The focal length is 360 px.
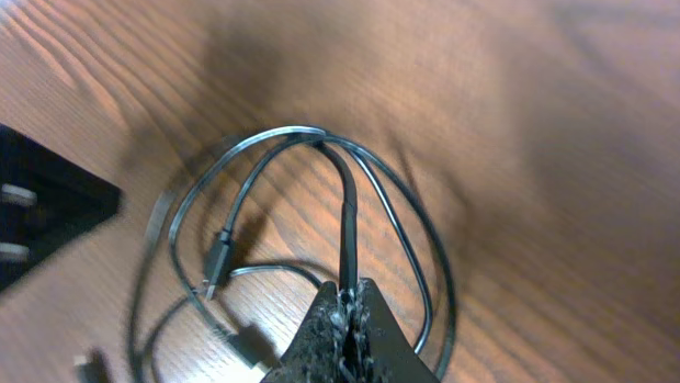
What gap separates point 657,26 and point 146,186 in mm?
359

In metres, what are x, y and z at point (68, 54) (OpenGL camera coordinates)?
(-0.215, 0.109, -0.279)

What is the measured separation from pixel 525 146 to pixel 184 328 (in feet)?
0.776

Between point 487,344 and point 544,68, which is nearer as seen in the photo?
point 487,344

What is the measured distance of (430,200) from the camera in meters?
0.218

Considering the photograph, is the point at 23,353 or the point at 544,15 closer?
the point at 23,353

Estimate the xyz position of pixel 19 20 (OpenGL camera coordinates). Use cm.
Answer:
(-26.6, 14.2, -29.4)

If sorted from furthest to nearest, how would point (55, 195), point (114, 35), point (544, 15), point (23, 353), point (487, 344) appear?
point (114, 35) > point (544, 15) > point (23, 353) > point (487, 344) > point (55, 195)

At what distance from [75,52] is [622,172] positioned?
0.398m

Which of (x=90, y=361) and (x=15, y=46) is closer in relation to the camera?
(x=90, y=361)

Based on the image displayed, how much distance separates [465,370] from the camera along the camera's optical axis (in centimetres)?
19.1

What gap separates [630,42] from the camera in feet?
0.768

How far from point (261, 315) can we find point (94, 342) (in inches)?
4.12

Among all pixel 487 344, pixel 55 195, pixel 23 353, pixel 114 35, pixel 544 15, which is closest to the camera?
pixel 55 195

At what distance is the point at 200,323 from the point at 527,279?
0.192 meters

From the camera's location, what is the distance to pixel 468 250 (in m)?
0.208

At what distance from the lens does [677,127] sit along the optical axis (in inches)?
8.48

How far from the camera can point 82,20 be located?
0.944 ft

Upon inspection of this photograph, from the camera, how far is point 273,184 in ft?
0.759

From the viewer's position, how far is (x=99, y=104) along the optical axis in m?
0.262

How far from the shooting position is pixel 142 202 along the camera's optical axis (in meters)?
0.237

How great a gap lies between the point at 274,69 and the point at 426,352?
0.209 m

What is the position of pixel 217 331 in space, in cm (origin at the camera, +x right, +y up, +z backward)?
(-7.2, -8.3, -20.9)
